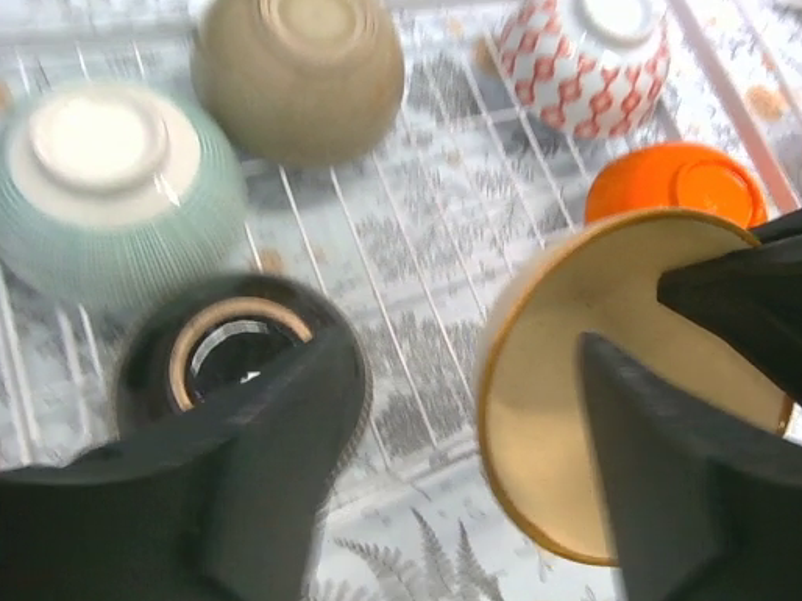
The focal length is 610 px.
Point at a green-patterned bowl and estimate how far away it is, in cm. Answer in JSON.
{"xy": [116, 194], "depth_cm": 24.2}
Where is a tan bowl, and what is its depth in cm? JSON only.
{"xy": [297, 58], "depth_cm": 27.8}
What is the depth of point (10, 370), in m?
0.288
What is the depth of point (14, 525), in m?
0.047
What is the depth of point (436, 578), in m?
0.323
